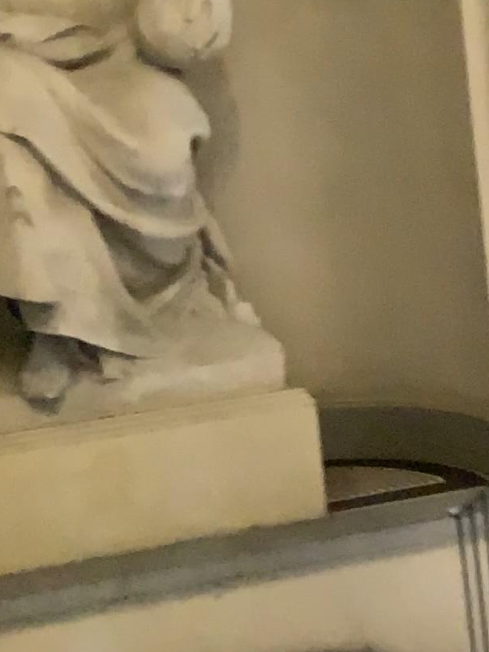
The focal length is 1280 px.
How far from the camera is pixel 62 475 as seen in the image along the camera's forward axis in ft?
15.8

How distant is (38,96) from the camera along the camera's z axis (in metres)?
4.56

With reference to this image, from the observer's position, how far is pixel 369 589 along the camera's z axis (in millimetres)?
4876

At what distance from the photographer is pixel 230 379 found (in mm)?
4990

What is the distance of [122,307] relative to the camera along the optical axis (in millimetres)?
4900

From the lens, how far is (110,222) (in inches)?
189

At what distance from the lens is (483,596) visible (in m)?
3.08
